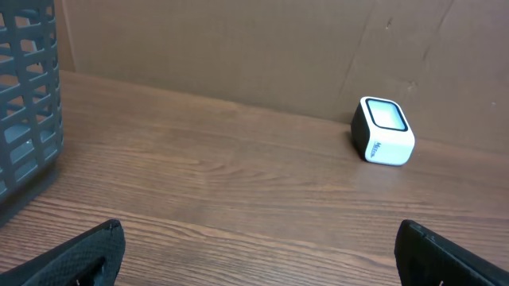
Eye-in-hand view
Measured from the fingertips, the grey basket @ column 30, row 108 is 26.4 cm away.
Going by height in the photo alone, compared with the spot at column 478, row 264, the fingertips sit higher.
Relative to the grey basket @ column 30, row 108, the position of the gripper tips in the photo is lower.
